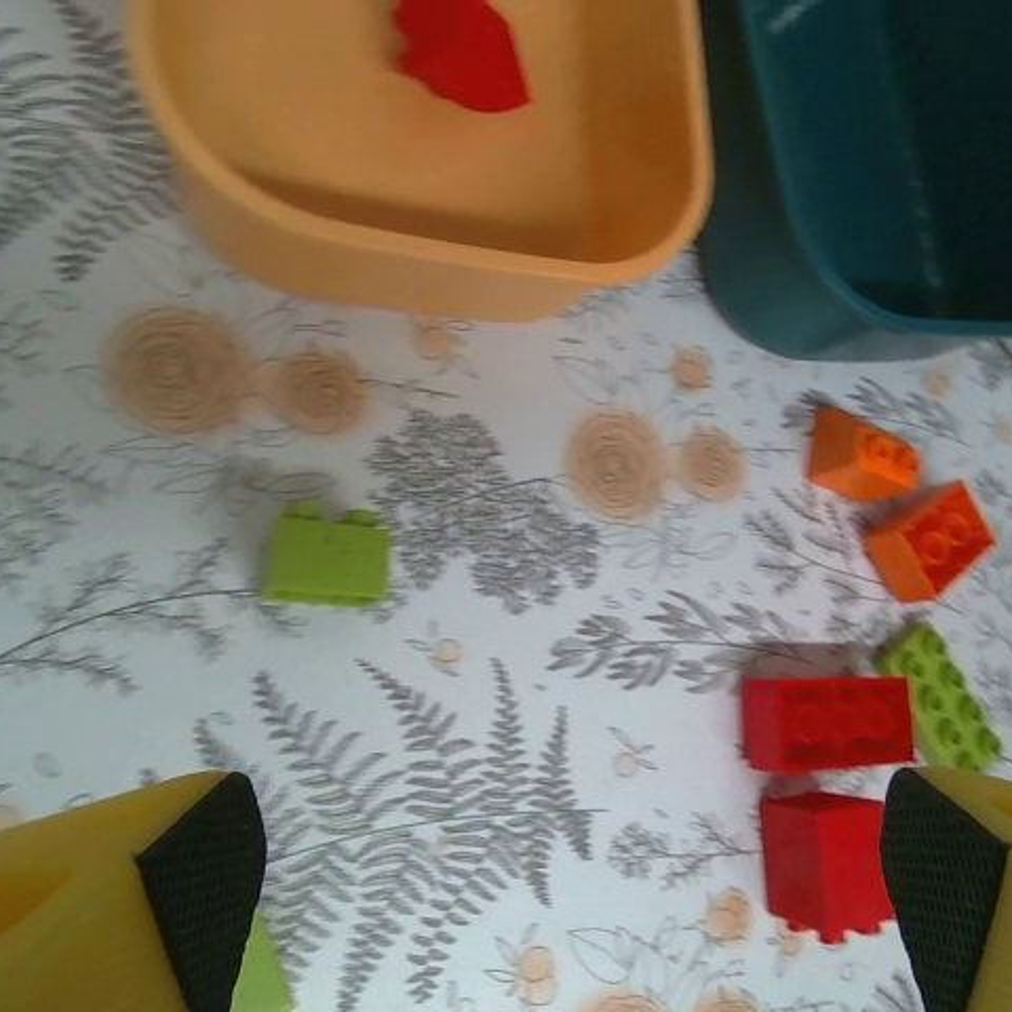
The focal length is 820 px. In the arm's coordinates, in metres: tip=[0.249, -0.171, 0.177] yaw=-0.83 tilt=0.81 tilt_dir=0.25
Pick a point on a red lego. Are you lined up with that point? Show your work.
Red lego: at (808, 726)
Going straight down, the gripper lands at: (316, 750)
Gap right in the image ≈ 0.164 m
Gap up in the image ≈ 0.003 m
Image right, in the arm's axes = (cos(yaw), sin(yaw)) = (cos(-0.83), sin(-0.83)) = (0.675, -0.738)
Image up, in the arm's axes = (-sin(yaw), cos(yaw)) = (0.738, 0.675)
Move = gap right × image right + gap up × image up = 0.164 × (0.675, -0.738) + 0.003 × (0.738, 0.675) = (0.113, -0.119) m
Goal = tip + move = (0.249, -0.171) + (0.113, -0.119) = (0.362, -0.290) m
Distance to move = √(0.113² + (-0.119)²) = 0.164 m
Lined up (within 0.02 m)? 0.164 ≥ 0.02, so no
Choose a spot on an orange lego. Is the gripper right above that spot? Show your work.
Orange lego: at (859, 462)
Going straight down, the gripper lands at: (316, 750)
Gap right in the image ≈ 0.190 m
Gap up in the image ≈ 0.100 m
Image right, in the arm's axes = (cos(yaw), sin(yaw)) = (cos(-0.83), sin(-0.83)) = (0.675, -0.738)
Image up, in the arm's axes = (-sin(yaw), cos(yaw)) = (0.738, 0.675)
Move = gap right × image right + gap up × image up = 0.190 × (0.675, -0.738) + 0.100 × (0.738, 0.675) = (0.202, -0.073) m
Goal = tip + move = (0.249, -0.171) + (0.202, -0.073) = (0.451, -0.244) m
Distance to move = √(0.202² + (-0.073)²) = 0.215 m
Lined up (within 0.02 m)? 0.215 ≥ 0.02, so no
